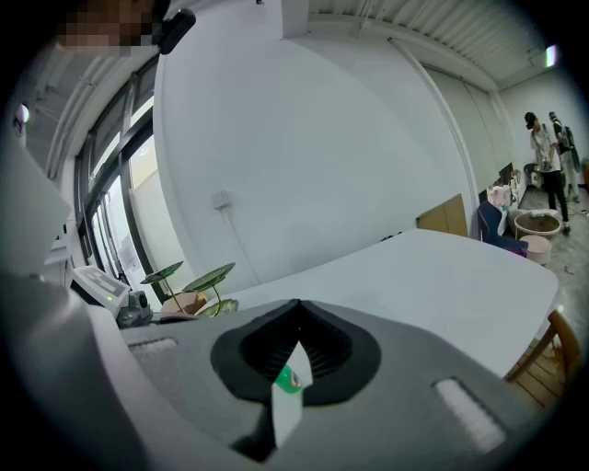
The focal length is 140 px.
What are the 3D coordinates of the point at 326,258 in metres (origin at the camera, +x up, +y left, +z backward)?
(-0.145, -0.155, -0.748)

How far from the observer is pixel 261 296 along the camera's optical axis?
543 mm

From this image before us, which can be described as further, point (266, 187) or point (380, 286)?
point (266, 187)

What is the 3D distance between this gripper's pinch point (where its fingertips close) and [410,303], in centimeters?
29.0

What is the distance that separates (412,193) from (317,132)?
68.1 centimetres

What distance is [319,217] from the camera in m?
0.720

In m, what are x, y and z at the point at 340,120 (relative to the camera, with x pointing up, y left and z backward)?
(0.636, -0.239, -0.649)

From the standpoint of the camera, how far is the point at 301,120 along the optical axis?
648 millimetres

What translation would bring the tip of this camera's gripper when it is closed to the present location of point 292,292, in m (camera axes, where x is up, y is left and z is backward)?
(-0.169, 0.015, -0.387)

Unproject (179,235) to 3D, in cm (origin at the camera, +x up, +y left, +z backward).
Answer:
(-2.1, 72.4, -69.4)

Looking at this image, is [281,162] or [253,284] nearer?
[281,162]

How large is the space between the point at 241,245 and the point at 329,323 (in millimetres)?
739

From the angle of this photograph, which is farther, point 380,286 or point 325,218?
point 325,218

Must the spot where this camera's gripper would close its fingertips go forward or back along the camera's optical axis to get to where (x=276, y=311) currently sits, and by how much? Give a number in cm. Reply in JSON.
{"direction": "back", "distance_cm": 2.0}

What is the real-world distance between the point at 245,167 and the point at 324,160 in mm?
423

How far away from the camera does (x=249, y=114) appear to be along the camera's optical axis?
2.081 feet

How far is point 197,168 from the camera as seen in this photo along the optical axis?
0.669 metres

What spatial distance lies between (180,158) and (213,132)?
10.30 inches

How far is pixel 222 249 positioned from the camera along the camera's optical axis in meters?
0.735

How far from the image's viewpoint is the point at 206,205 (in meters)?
0.700

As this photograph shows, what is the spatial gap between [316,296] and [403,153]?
3.146 ft

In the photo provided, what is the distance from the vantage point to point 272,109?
2.080ft

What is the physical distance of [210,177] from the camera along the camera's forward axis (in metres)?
0.680

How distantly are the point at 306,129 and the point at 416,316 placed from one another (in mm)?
878

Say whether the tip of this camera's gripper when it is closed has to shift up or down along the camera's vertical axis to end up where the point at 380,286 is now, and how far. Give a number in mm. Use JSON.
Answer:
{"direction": "down", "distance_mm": 91}
